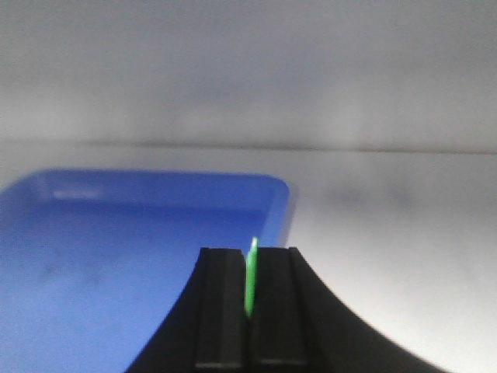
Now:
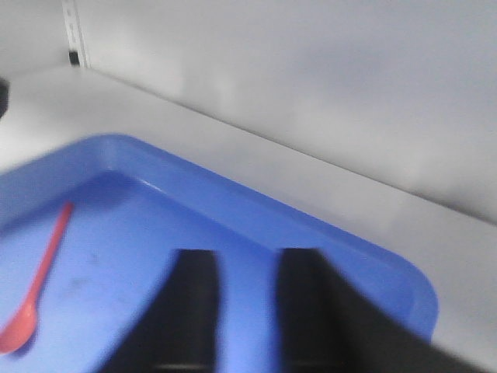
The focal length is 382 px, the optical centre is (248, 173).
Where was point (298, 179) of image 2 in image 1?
[196, 163]
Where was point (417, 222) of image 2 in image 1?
[282, 162]
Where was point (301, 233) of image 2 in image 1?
[201, 184]
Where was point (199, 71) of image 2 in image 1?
[96, 111]
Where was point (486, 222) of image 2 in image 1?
[326, 149]
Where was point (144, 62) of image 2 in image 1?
[46, 119]
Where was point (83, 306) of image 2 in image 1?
[61, 276]
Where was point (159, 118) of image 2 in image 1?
[73, 158]
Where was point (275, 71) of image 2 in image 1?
[155, 93]
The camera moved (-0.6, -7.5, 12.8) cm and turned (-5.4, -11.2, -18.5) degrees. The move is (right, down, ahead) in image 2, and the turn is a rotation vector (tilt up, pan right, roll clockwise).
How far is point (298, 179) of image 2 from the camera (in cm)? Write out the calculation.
Same point in image 1: (196, 163)
Lens distortion: small
Without the rotation = (196, 163) rotated by (5.4, 11.2, 18.5) degrees = (281, 123)
Shift in y = 123 - 179 = -56 px
Pixels from centre = 123 - 173 = -50 px
Depth = (focal length * move down - pixels from centre * move ahead) / shift = (382 * (-7.5) - (-50) * 12.8) / (-56) = (-2865 - (-640)) / (-56) = -2225 / (-56) = 39.7 cm
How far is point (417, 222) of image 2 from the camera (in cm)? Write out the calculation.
Same point in image 1: (282, 162)
Lens distortion: small
Without the rotation = (282, 162) rotated by (5.4, 11.2, 18.5) degrees = (367, 149)
Shift in y = 149 - 222 = -73 px
Pixels from centre = 149 - 173 = -24 px
Depth = (focal length * move down - pixels from centre * move ahead) / shift = (382 * (-7.5) - (-24) * 12.8) / (-73) = (-2865 - (-307.2)) / (-73) = -2557.8 / (-73) = 35.0 cm
